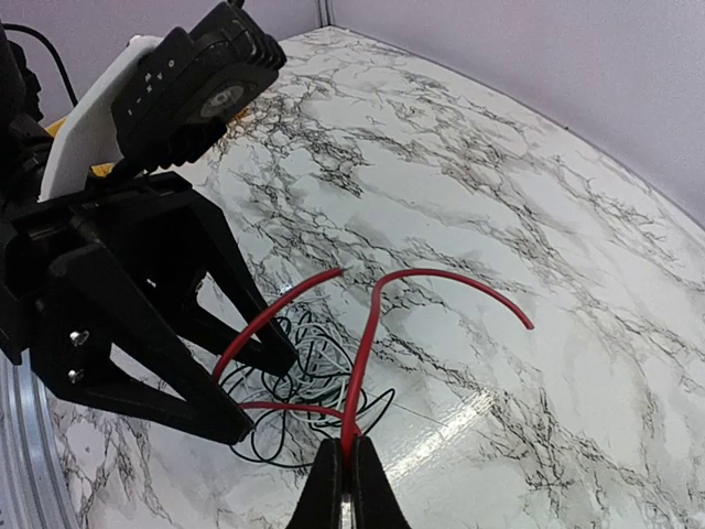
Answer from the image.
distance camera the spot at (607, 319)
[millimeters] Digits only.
277
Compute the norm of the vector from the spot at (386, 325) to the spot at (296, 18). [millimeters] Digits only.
832
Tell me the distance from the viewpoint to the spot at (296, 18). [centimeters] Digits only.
79.9
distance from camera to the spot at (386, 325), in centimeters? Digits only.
30.0
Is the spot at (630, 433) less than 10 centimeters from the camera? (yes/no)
no
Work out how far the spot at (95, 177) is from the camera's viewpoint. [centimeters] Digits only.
12.9
